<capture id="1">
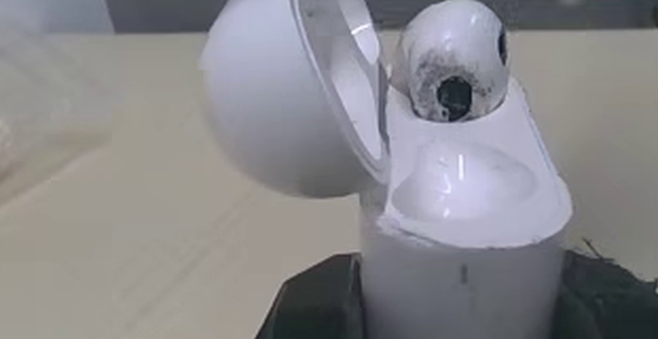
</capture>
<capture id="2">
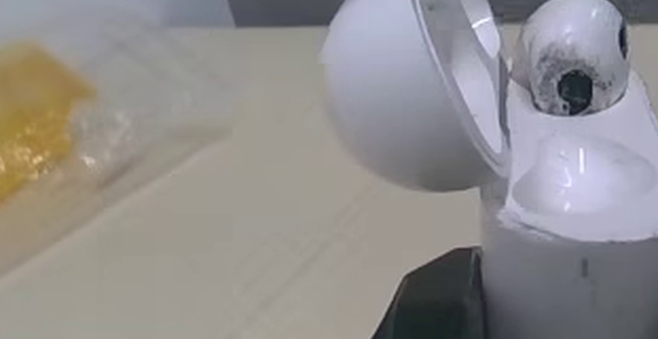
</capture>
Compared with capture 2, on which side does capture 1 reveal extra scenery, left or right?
Right.
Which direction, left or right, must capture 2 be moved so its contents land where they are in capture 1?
Left.
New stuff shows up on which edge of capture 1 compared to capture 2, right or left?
Right.
